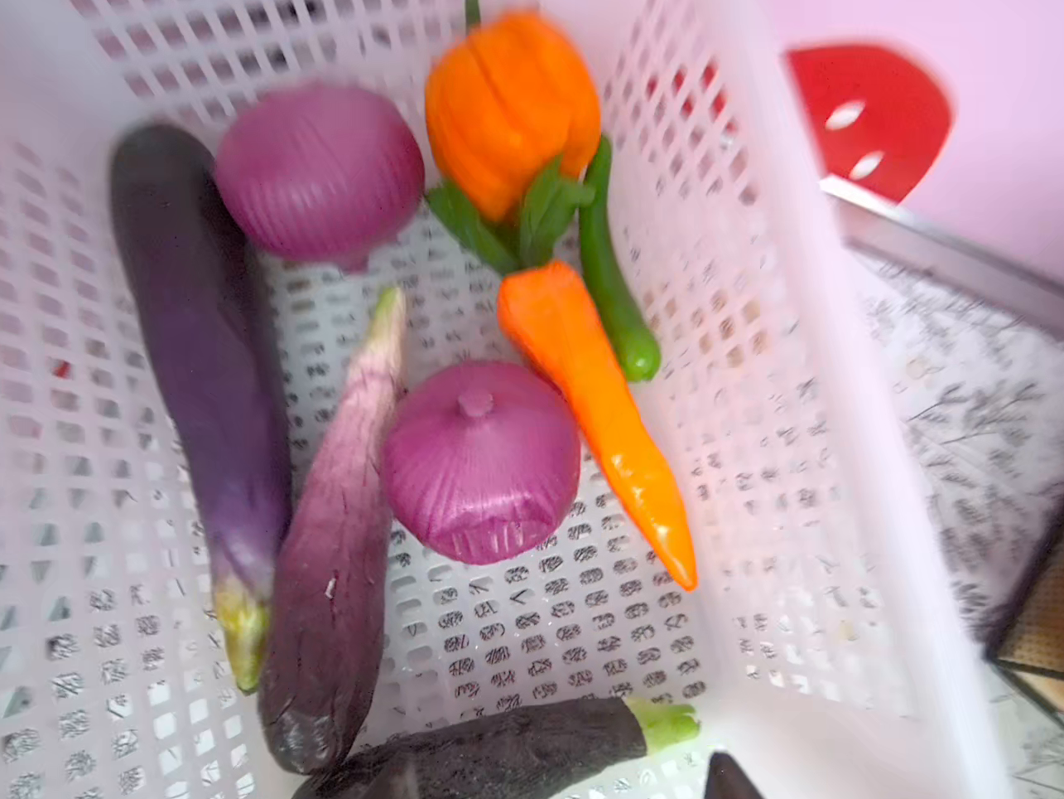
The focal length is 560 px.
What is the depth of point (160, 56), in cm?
20.3
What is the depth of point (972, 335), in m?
0.287
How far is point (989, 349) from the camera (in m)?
0.287
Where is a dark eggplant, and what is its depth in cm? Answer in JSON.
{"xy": [498, 770], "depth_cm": 19.9}
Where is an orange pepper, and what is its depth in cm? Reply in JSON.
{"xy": [507, 107], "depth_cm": 20.0}
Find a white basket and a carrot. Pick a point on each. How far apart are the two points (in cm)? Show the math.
White basket: at (739, 200), depth ≈ 18.2 cm
Carrot: at (593, 408), depth ≈ 22.0 cm
Gap across the image ≈ 7.6 cm
Depth gap = 22.0 - 18.2 = 3.8 cm
Distance = √(gap across the image² + depth gap²) = √(7.6² + 3.8²) = 8.5 cm
